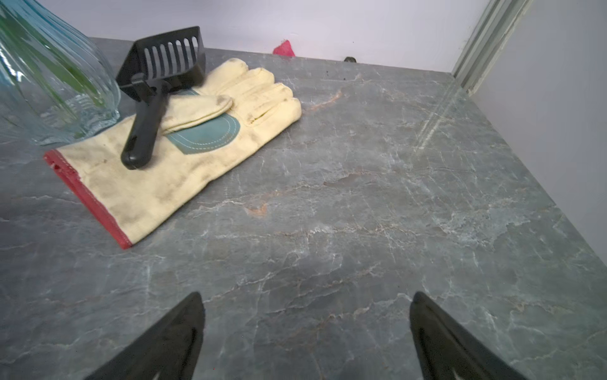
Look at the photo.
<question>What is the two-direction offset between the gripper axis and the cream work glove @ x=220, y=122 (inches)?</question>
<answer>Move the gripper 3.7 inches to the left and 1.6 inches up.</answer>
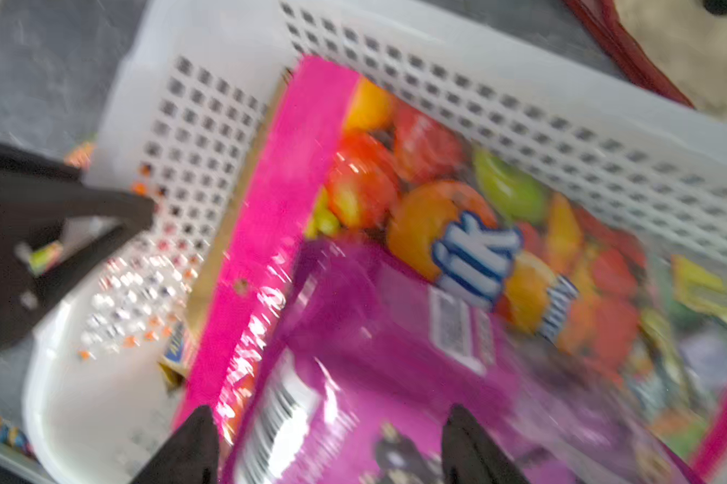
<question>What is the two-direction offset between the gripper axis and the white basket @ x=679, y=177 (inches)?</question>
<answer>Move the gripper 5.1 inches to the right and 1.7 inches up.</answer>
